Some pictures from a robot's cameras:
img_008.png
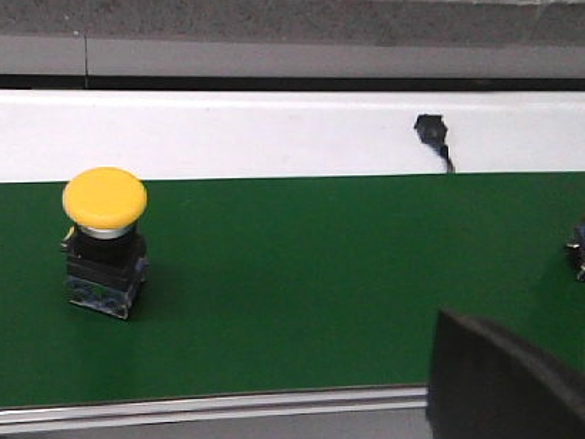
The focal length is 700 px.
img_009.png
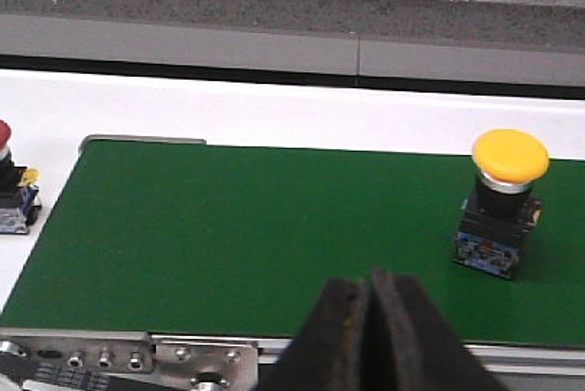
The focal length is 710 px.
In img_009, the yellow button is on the right.
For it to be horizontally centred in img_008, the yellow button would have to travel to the right.
